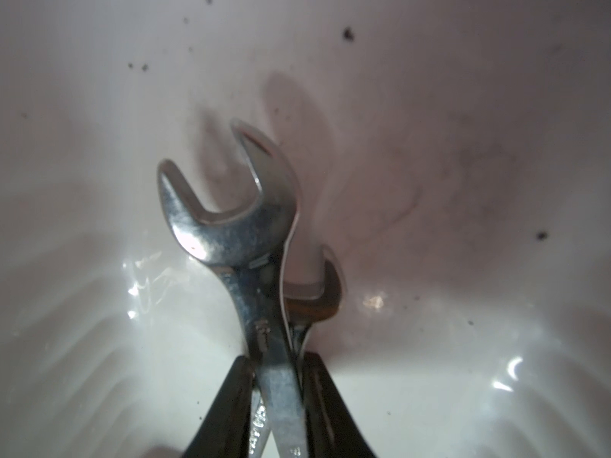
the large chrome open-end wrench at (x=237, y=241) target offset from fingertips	left by 0.010 meters, up by 0.054 meters and back by 0.004 meters
